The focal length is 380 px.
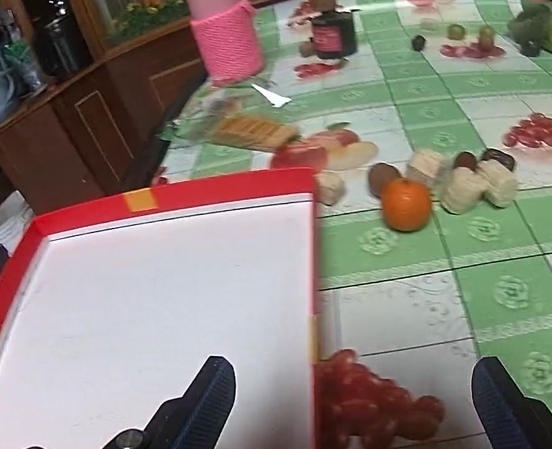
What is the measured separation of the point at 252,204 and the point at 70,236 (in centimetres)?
17.6

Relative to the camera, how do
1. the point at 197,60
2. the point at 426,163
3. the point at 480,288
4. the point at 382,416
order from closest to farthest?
1. the point at 382,416
2. the point at 480,288
3. the point at 426,163
4. the point at 197,60

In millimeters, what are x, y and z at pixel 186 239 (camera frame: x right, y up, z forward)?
(-64, -10, 268)

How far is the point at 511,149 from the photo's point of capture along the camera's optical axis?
253 mm

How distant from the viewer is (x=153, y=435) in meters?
0.076

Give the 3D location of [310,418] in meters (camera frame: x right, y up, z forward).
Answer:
(0.013, -0.089, 0.159)

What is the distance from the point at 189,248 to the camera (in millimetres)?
262

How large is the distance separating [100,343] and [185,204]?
0.118 metres

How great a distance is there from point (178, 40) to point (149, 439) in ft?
4.452

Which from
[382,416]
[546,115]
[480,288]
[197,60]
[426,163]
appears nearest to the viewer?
[382,416]

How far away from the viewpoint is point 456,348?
0.163 m

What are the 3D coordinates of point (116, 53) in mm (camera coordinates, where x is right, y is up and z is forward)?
(-604, 618, 1209)

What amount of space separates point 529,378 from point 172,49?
1.374m

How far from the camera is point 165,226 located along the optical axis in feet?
0.935

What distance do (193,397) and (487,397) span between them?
8.0 cm

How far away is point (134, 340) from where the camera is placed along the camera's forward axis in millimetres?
215

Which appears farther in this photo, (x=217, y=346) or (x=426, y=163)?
(x=426, y=163)

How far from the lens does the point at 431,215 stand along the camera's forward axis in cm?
23.2

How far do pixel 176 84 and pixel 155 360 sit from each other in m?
1.298

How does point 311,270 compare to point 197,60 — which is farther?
point 197,60

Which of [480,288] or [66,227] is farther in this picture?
[66,227]

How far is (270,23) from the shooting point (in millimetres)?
582

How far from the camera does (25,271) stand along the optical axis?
285mm
